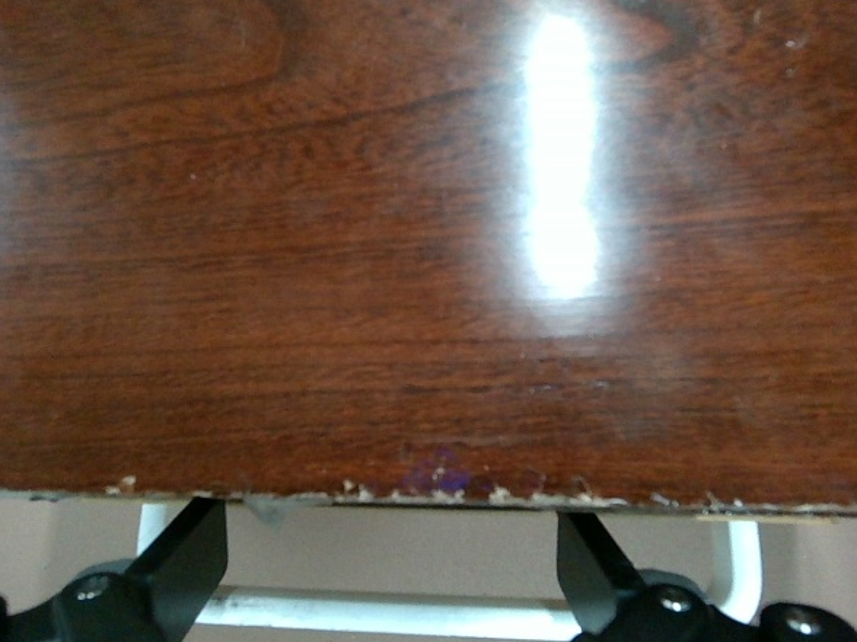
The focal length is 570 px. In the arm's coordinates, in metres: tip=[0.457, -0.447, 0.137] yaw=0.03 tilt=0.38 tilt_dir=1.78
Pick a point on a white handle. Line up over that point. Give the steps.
White handle: at (394, 612)
Where the gripper would land: (429, 503)
Gap right in the image ~ 0.001 m
Gap up in the image ~ -0.022 m
Image right, in the arm's axes = (cos(yaw), sin(yaw)) = (cos(0.03), sin(0.03)) = (1.000, 0.030)
Image up, in the arm's axes = (-sin(yaw), cos(yaw)) = (-0.030, 1.000)
Move = gap right * image right + gap up * image up = 0.001 * (1.000, 0.030) + (-0.022) * (-0.030, 1.000) = (0.002, -0.022) m
New position = tip + move = (0.457, -0.447) + (0.002, -0.022) = (0.459, -0.469) m
Length of the move = sqrt(0.002**2 + (-0.022)**2) = 0.022 m
Already lined up (within 0.02 m)? 0.022 >= 0.02, so no
